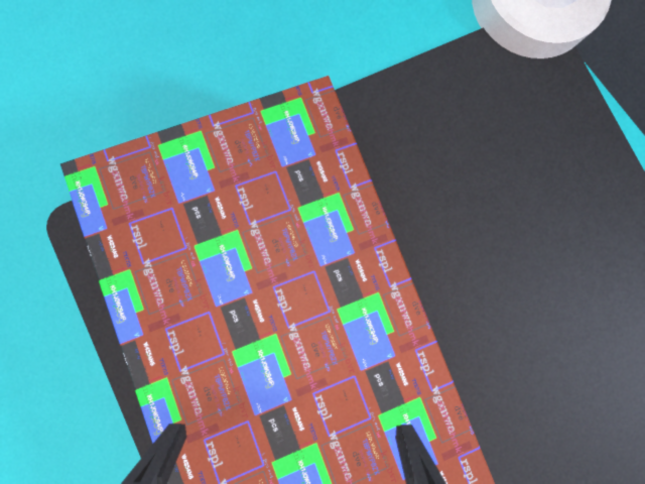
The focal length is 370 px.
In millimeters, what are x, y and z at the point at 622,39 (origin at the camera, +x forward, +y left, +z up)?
(446, -364, 245)

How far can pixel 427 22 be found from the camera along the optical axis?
26.1cm

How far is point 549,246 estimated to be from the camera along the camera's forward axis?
24.6 centimetres

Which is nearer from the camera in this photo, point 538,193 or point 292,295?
point 292,295

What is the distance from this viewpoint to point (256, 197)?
170 millimetres

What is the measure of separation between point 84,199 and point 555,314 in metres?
0.279

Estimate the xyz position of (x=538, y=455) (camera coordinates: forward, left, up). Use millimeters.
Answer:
(230, -136, -134)

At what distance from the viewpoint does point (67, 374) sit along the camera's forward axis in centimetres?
21.9

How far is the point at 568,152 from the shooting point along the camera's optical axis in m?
0.255

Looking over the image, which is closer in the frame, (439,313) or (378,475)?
(378,475)

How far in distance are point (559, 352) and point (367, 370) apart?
0.153 m

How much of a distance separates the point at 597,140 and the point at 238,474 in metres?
0.302

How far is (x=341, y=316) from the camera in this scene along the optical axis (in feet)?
0.548

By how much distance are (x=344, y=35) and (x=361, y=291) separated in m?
0.187

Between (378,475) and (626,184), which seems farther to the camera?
(626,184)

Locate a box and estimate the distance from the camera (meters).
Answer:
(268, 298), 0.166 meters

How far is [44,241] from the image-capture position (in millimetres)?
226

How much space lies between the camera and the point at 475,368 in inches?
9.20
